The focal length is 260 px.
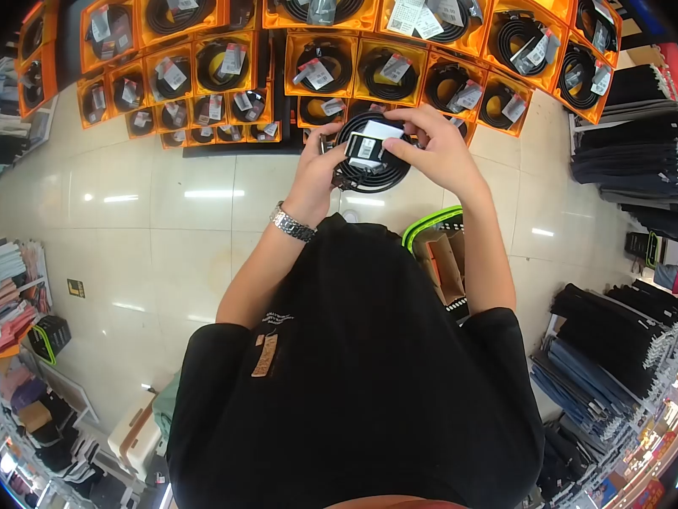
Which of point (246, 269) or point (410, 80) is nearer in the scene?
point (246, 269)

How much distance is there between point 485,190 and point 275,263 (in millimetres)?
283

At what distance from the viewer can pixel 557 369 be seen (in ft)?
4.637

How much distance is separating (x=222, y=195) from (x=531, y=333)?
265.4 cm

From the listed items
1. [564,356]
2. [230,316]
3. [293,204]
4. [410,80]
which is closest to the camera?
[293,204]

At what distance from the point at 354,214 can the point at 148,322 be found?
1651mm

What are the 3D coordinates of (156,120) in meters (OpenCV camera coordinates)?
(-0.669, -0.501, 0.695)

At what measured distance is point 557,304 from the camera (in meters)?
1.641

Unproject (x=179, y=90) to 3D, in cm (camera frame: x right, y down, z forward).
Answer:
(-39.1, -40.9, 46.0)

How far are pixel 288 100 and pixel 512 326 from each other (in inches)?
42.75

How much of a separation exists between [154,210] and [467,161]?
1692 millimetres

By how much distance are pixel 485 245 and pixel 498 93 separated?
0.488 metres

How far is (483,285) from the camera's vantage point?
328 millimetres

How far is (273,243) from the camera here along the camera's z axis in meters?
0.333

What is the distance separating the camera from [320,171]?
0.305 metres

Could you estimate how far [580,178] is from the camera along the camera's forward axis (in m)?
1.379

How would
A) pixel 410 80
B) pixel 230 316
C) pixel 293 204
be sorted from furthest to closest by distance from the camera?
pixel 410 80 > pixel 230 316 > pixel 293 204

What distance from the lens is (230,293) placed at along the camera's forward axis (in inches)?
13.84

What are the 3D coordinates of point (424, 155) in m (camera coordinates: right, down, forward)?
(0.097, -0.114, 0.274)

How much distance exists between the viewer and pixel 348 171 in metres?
0.331

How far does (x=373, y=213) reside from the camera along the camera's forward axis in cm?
149.8

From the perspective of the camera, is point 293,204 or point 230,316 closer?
point 293,204
